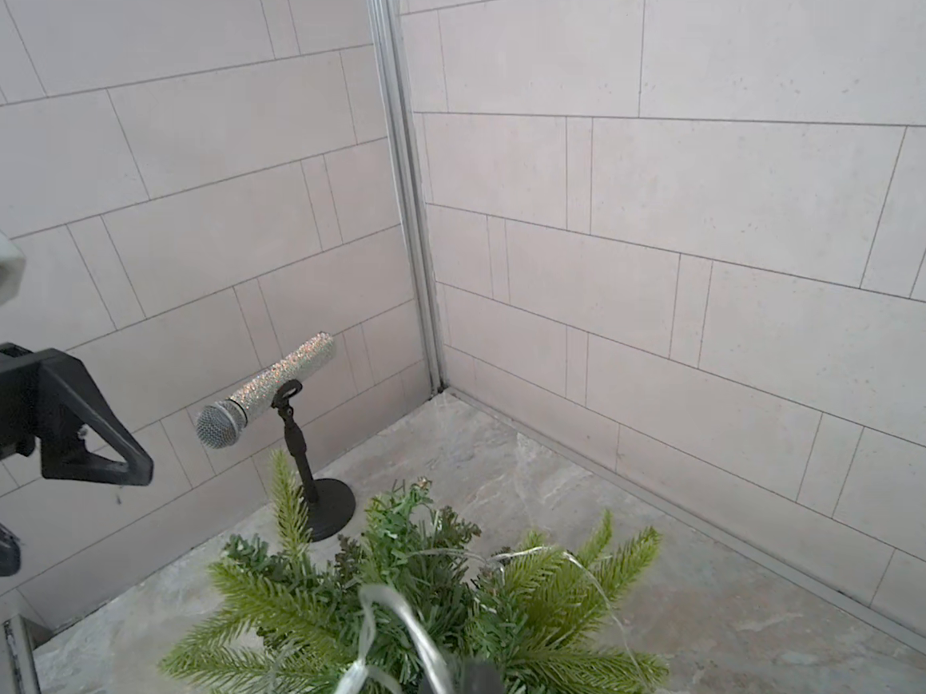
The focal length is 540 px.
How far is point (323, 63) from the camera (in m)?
0.754
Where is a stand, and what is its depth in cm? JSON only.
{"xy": [329, 497], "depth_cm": 82.8}
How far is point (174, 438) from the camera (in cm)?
79.9
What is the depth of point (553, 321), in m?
0.795
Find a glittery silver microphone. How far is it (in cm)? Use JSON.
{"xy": [222, 420], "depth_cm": 61.4}
